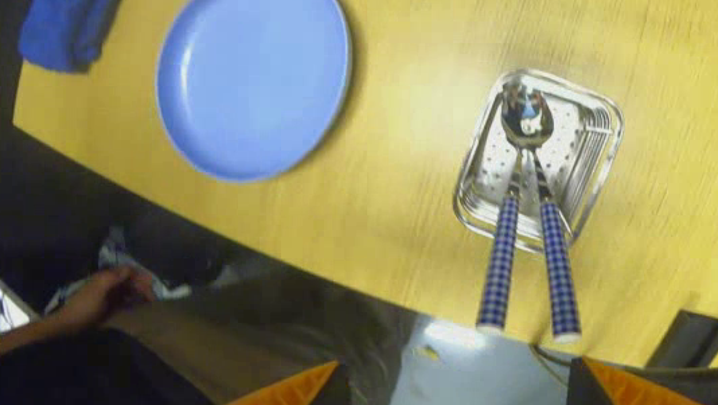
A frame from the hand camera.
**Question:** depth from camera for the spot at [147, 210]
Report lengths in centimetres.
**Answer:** 91.3 centimetres

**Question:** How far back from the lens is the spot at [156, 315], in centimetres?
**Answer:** 44.5 centimetres

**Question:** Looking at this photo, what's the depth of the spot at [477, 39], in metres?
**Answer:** 0.308 metres

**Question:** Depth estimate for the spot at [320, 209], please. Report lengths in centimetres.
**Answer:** 38.2 centimetres

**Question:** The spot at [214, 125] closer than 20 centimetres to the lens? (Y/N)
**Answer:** N

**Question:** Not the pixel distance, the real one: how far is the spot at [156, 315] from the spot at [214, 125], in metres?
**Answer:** 0.245 metres

